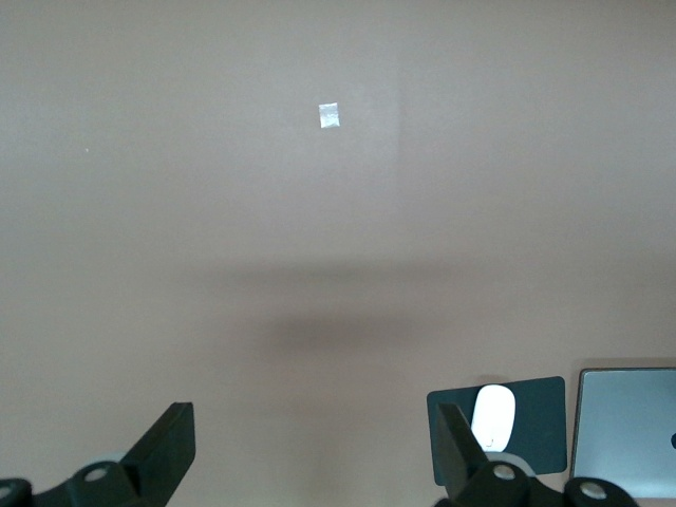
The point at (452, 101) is zero inches above the table.
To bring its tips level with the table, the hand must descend sixteen inches.
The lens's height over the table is twenty-two inches.
